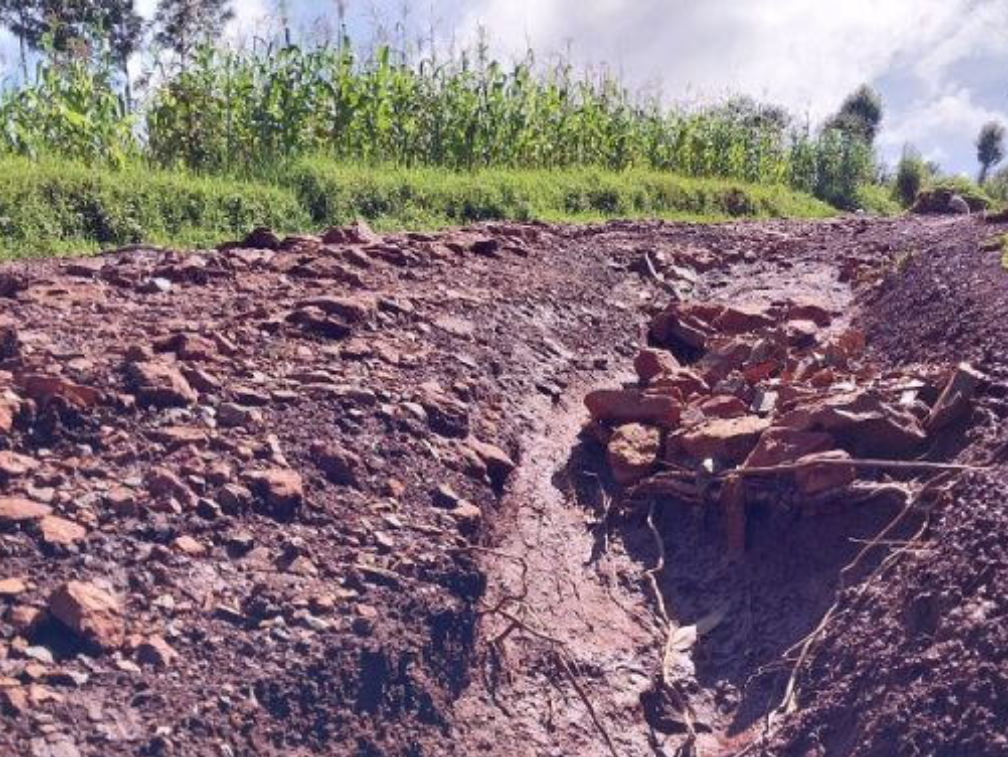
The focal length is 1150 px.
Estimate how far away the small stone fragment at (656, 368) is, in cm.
512.5
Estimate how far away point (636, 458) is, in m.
4.414
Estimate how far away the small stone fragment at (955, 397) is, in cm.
388.5
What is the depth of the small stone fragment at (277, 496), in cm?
337.7
